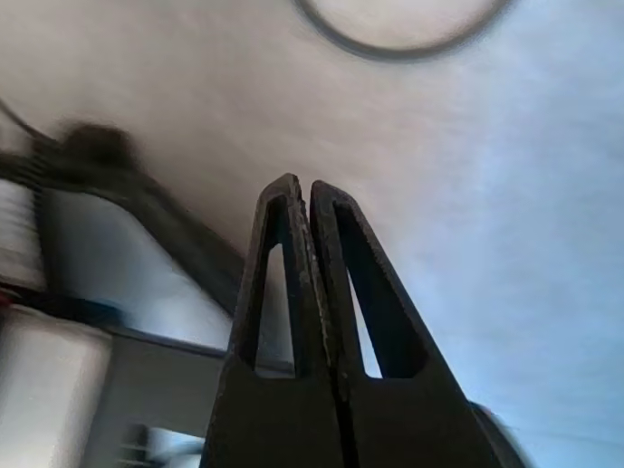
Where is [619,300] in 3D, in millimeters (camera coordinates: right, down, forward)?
(345, 75, 688)

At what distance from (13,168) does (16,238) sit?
6.0cm

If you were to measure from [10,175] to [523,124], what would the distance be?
20.02 inches

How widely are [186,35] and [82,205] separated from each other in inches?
10.87

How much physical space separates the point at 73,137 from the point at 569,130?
527 millimetres

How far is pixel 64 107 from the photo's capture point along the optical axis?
690mm

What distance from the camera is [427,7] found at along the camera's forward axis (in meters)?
0.601

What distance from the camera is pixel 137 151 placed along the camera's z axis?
2.295 feet

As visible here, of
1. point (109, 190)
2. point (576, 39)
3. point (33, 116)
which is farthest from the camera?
point (33, 116)

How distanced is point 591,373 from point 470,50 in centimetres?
41.1

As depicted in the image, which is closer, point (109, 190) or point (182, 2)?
point (109, 190)

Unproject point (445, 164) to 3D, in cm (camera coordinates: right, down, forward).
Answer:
(14.5, -7.8, 65.7)

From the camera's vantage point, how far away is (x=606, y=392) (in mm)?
731

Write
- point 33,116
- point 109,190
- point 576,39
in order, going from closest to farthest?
point 109,190, point 576,39, point 33,116

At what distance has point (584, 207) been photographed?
2.150ft

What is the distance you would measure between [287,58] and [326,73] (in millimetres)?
46

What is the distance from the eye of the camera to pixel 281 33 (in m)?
0.628

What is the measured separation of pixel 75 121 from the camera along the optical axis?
2.280 feet

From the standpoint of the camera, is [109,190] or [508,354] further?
[508,354]

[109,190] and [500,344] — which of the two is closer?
[109,190]

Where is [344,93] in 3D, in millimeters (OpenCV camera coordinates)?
(34, -156, 644)

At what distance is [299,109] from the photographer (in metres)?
0.655

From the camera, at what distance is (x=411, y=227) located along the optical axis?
69.0 centimetres
